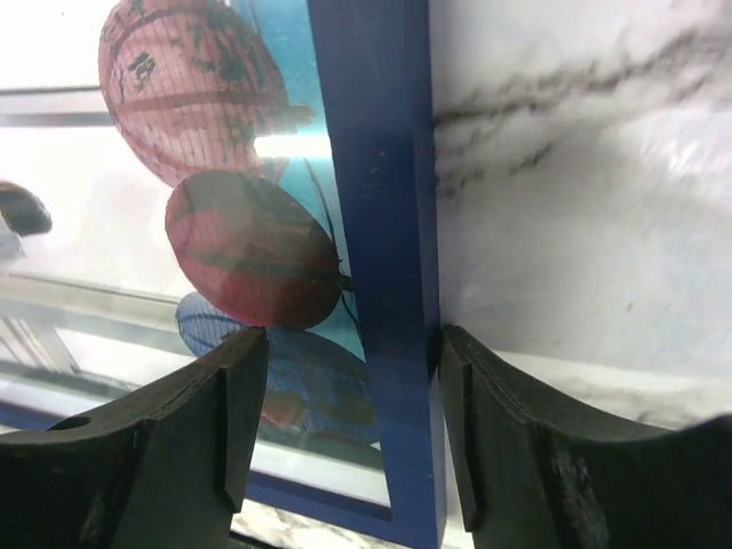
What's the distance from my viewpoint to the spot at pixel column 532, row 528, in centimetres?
The camera is 7 centimetres from the spot at pixel column 532, row 528.
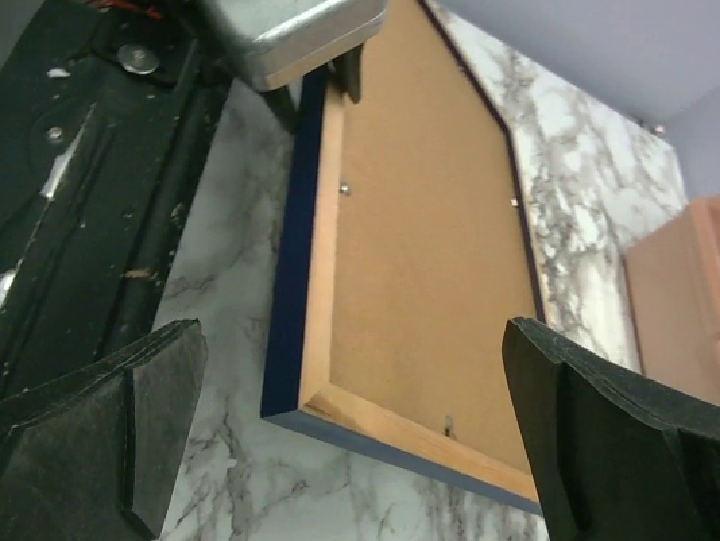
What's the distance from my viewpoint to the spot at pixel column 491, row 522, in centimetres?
The camera is 42 centimetres from the spot at pixel column 491, row 522.
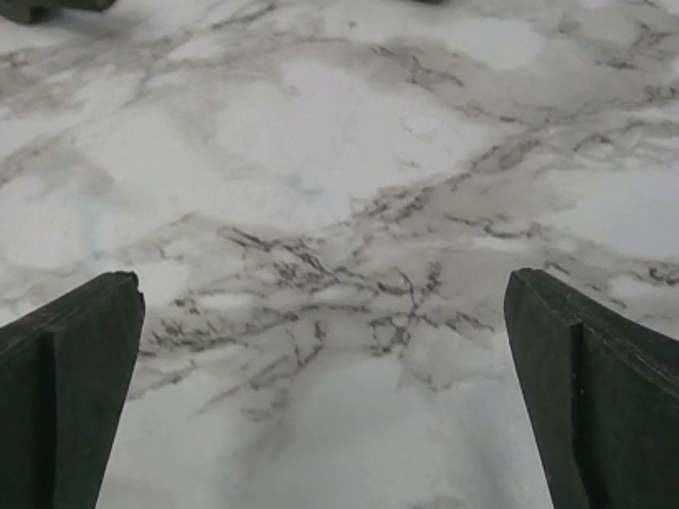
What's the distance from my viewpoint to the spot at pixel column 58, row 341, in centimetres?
The camera is 11 centimetres from the spot at pixel column 58, row 341.
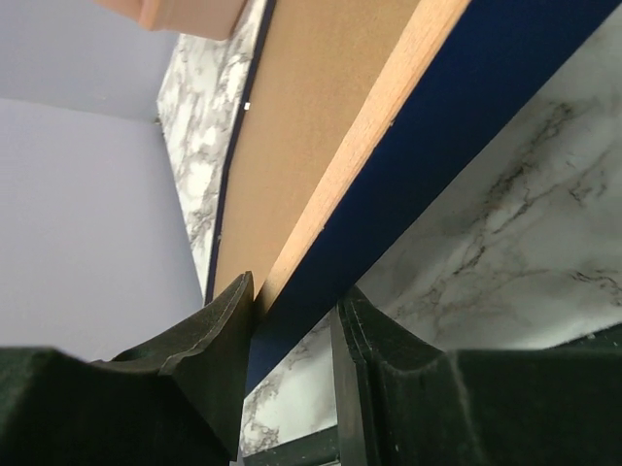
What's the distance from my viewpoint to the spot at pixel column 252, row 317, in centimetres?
The camera is 14 centimetres from the spot at pixel column 252, row 317.
